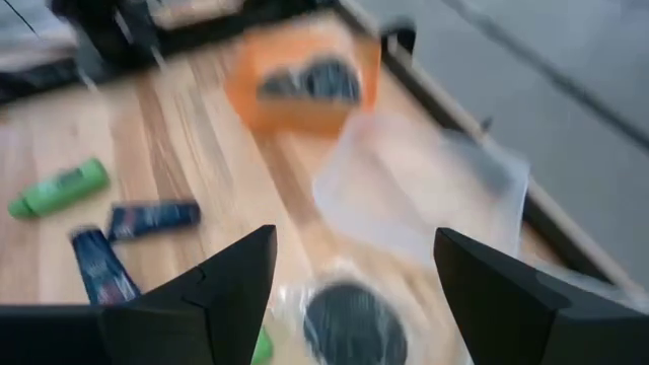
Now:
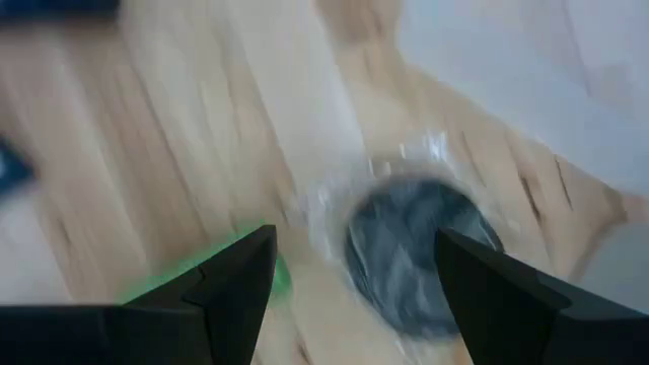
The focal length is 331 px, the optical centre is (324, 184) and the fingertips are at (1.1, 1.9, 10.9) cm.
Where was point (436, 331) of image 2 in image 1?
out of view
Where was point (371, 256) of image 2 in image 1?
[319, 329]
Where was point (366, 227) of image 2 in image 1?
[315, 312]
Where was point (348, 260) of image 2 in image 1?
[305, 334]
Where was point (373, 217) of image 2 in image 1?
[319, 306]
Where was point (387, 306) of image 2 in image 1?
[331, 361]
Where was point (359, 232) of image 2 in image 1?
[311, 316]
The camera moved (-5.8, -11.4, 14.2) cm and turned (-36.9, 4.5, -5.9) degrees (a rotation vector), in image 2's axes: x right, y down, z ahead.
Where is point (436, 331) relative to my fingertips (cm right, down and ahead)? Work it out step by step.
In image 1: out of view, so can't triangulate
Estimated depth ≈ 18.4 cm
Right of the camera = (x - centre x) * depth / focal length = (436 - 324) * 18.4 / 331 = 6.2 cm
Down from the camera = (y - centre y) * depth / focal length = (331 - 184) * 18.4 / 331 = 8.2 cm
Offset = (right, down, depth) - fingertips = (6.2, 8.2, 18.4) - (1.1, 1.9, 10.9) = (5.1, 6.3, 7.5) cm
Is that point where the fingertips would close? no
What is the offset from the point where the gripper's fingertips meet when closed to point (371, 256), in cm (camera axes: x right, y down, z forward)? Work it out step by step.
In image 1: (319, 329)
Lens distortion: small
With the camera's turn undone = (319, 329) rotated by (36.9, -4.5, 5.9) degrees = (290, 104)
Shift in y = 104 - 256 = -152 px
Pixels from centre = 104 - 184 = -80 px
Depth = (focal length * move down - pixels from centre * move ahead) / shift = (331 * (-11.4) - (-80) * 14.2) / (-152) = (-3773.4 - (-1136)) / (-152) = -2637.4 / (-152) = 17.4 cm
Right of the camera = (x - centre x) * depth / focal length = (371 - 324) * 17.4 / 331 = 2.5 cm
Down from the camera = (y - centre y) * depth / focal length = (256 - 184) * 17.4 / 331 = 3.8 cm
Offset = (right, down, depth) - fingertips = (2.5, 3.8, 17.4) - (1.1, 1.9, 10.9) = (1.4, 1.9, 6.5) cm
Is that point where the fingertips would close? no
